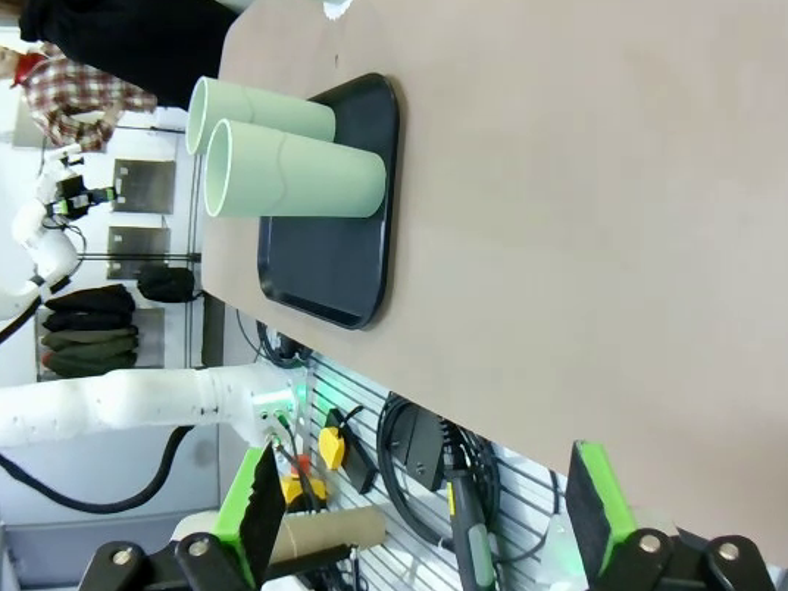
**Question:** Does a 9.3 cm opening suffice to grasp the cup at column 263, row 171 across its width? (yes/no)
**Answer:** yes

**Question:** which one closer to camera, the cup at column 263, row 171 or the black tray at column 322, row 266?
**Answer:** the cup

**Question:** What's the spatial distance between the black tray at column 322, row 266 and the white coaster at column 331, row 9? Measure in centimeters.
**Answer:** 33.7 cm

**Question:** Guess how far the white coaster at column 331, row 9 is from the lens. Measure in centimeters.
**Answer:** 60.5 cm

